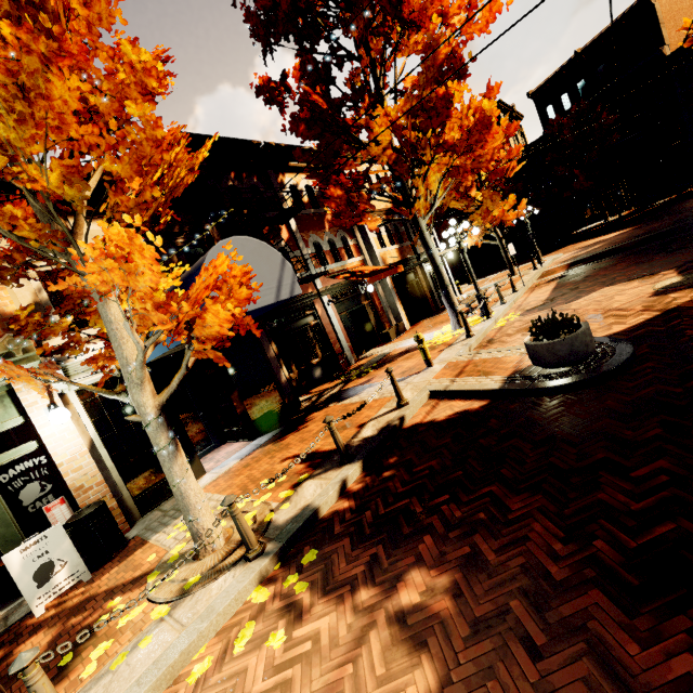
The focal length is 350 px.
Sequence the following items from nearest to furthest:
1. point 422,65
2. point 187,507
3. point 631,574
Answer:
1. point 631,574
2. point 187,507
3. point 422,65

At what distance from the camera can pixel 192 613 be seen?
381 cm

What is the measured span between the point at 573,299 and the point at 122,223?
37.6 ft

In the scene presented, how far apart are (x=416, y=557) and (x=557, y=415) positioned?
289 centimetres

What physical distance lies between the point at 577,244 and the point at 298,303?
22020mm

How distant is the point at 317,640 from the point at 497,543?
1.83m

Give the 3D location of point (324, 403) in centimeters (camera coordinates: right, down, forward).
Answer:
(-65, 168, 1021)

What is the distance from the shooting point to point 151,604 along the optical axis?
4312mm

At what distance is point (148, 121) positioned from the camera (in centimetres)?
403

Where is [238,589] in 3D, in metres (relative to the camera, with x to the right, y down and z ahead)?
(-1.20, 2.70, 3.85)

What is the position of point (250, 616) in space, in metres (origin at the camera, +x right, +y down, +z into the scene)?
(-1.00, 2.82, 3.62)

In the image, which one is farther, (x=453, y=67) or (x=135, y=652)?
(x=453, y=67)

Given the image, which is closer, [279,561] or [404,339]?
[279,561]

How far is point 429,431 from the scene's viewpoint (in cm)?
599

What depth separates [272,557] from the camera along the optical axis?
4199 millimetres

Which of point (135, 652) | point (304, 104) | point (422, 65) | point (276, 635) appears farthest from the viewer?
point (304, 104)

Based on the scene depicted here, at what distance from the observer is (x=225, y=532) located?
5078 millimetres

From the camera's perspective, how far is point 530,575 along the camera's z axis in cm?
281

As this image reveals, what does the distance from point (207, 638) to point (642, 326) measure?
832 cm

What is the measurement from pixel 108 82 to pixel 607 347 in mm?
8070

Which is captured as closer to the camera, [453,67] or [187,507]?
[187,507]

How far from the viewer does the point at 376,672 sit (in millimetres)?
2572

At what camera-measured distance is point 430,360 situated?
9203 millimetres
